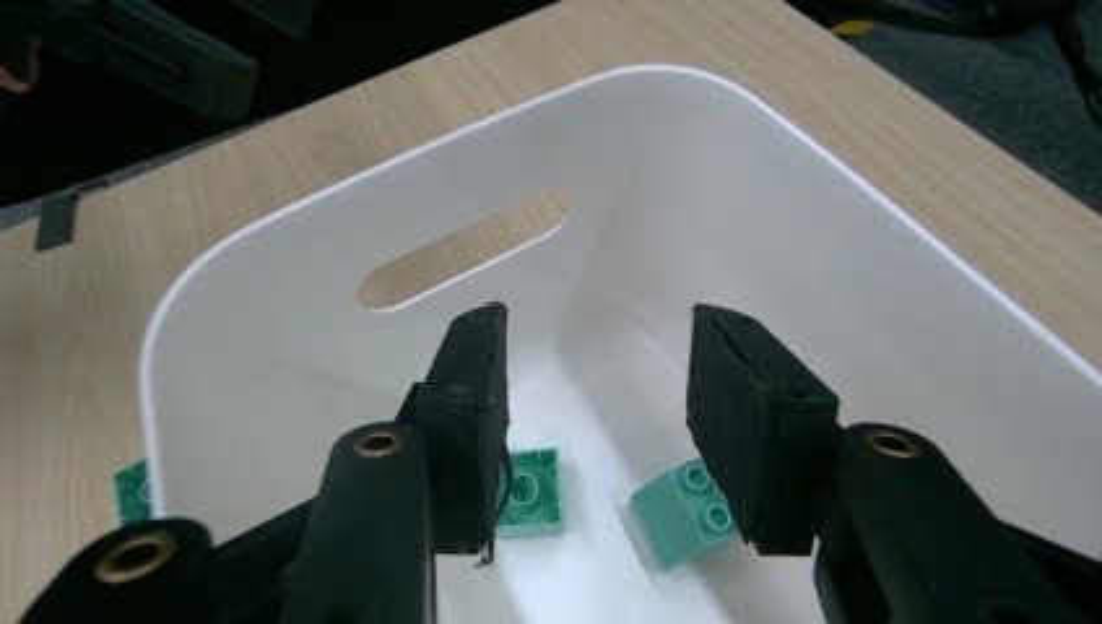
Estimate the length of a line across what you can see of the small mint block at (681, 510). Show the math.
True span ≈ 3.2 cm
Edges: (663, 473), (702, 552)
Apparent span = √((702 − 663)² + (552 − 473)²) = 88 px
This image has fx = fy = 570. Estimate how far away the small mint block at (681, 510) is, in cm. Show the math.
Depth = focal length × true span ÷ apparent span = 570 × 3.2 ÷ 88 = 20.7 cm
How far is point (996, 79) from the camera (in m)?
1.268
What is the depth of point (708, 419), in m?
0.090
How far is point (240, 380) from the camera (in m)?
0.165
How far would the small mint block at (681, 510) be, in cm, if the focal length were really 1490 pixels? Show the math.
Depth = focal length × true span ÷ apparent span = 1490 × 3.2 ÷ 88 = 54.2 cm
